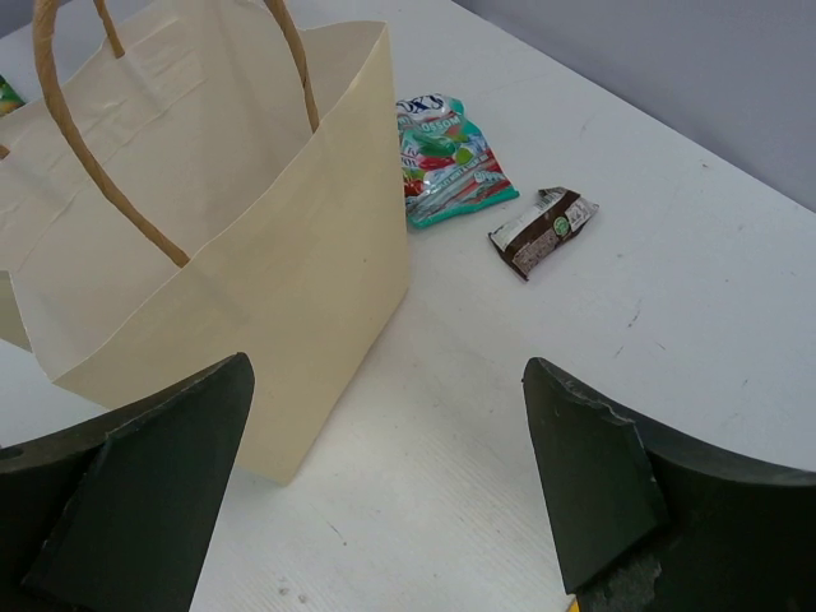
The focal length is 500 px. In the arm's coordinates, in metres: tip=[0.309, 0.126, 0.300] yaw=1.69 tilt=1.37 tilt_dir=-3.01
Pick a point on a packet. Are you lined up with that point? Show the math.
Packet: pixel (454, 177)
Going straight down, the gripper lands at: (404, 496)
Gap right in the picture ~ 0.046 m
Gap up in the picture ~ 0.297 m
Picture right, in the arm's axes = (cos(yaw), sin(yaw)) = (cos(1.69), sin(1.69)) = (-0.119, 0.993)
Picture up, in the arm's axes = (-sin(yaw), cos(yaw)) = (-0.993, -0.119)
Move = gap right * picture right + gap up * picture up = 0.046 * (-0.119, 0.993) + 0.297 * (-0.993, -0.119) = (-0.300, 0.010) m
New position = tip + move = (0.309, 0.126) + (-0.300, 0.010) = (0.009, 0.136) m
Distance to move = sqrt((-0.300)**2 + 0.010**2) = 0.300 m
Lined up (within 0.02 m)? 0.300 >= 0.02, so no
